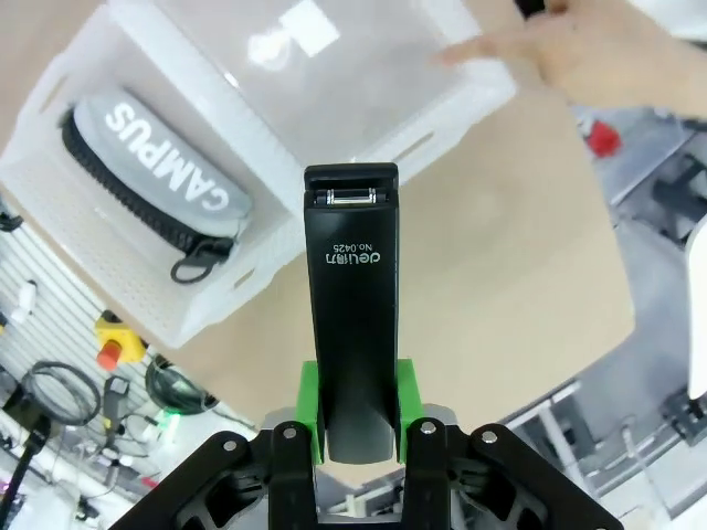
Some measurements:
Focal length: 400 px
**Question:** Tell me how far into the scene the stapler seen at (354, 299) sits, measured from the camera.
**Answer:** Roughly 0.113 meters.

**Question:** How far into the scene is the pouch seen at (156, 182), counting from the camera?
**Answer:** Roughly 0.324 meters.

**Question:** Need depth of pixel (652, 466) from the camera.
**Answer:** Roughly 1.986 meters.

